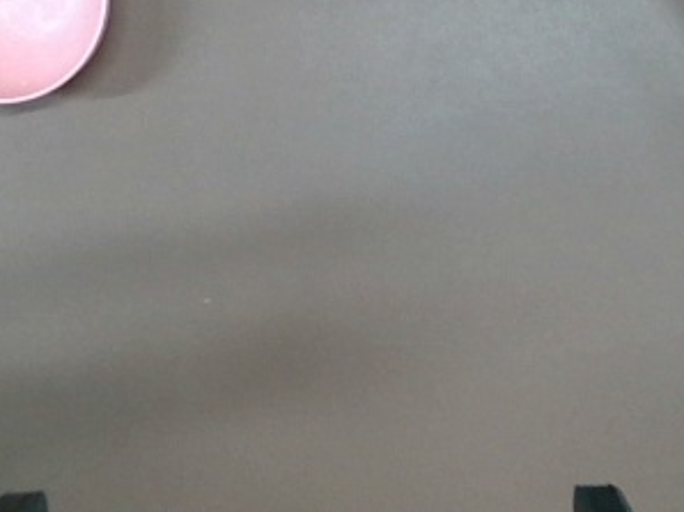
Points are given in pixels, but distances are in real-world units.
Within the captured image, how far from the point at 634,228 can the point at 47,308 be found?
403 millimetres

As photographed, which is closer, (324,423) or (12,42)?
(12,42)

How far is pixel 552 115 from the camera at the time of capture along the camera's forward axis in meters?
0.582

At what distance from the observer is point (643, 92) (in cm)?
57.6

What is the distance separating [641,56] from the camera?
22.53 inches

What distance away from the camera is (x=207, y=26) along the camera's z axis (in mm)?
582

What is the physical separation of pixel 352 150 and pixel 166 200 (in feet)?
0.427

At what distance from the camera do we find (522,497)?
2.061ft

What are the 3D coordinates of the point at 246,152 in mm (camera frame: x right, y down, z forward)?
(-64, -70, 595)

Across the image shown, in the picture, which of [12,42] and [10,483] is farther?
[10,483]

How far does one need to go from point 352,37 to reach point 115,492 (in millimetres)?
354

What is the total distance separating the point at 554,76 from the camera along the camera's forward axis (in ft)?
1.894

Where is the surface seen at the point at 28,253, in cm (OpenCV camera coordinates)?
(-21.3, -0.3, 61.4)

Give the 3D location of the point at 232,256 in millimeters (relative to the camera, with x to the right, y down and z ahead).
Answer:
(-73, -1, 608)

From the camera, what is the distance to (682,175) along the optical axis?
585 mm

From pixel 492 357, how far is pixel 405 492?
0.113 meters

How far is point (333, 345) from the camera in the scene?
61.5 centimetres

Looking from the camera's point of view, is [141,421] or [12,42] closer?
[12,42]

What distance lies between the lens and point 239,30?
0.581 meters

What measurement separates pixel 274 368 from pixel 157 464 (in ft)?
0.352

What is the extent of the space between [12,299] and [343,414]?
240 millimetres
